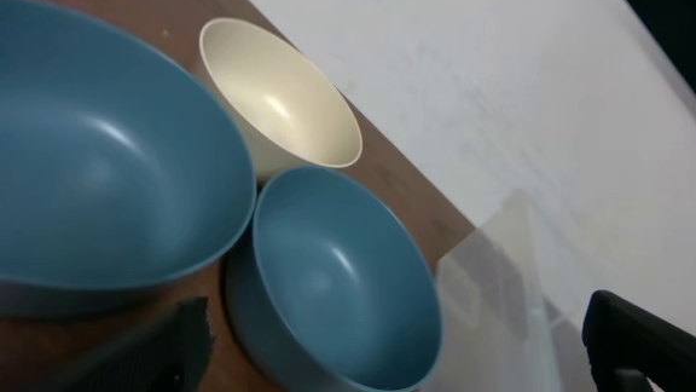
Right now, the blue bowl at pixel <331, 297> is 241 millimeters from the gripper tips.
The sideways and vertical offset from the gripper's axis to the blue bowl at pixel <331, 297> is 47 millimeters to the left and 159 millimeters down.
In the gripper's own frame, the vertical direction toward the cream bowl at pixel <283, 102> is down.
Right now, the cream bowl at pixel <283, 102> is 364 millimeters from the gripper tips.
